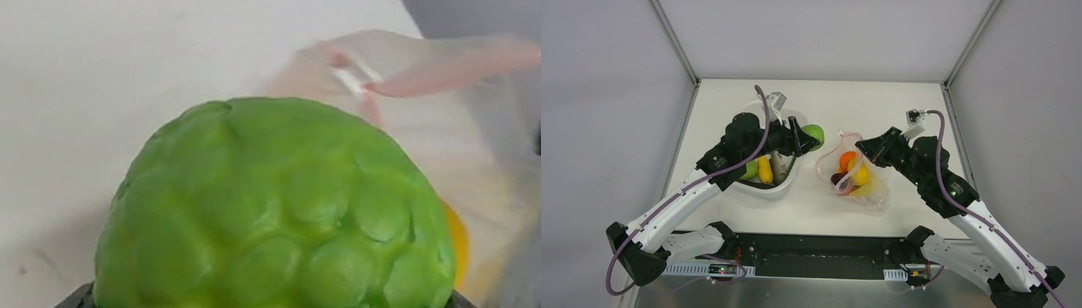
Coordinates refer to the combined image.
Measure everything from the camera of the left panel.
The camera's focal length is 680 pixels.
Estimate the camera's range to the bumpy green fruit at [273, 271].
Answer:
roughly 108 mm
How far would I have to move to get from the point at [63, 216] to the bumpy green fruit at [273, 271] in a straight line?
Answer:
roughly 361 mm
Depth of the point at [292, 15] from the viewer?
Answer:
roughly 637 mm
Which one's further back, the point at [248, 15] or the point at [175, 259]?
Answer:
the point at [248, 15]
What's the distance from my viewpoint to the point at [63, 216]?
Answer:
roughly 442 mm
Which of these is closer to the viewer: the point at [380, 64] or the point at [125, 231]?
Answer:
the point at [125, 231]
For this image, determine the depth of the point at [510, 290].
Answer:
roughly 234 mm
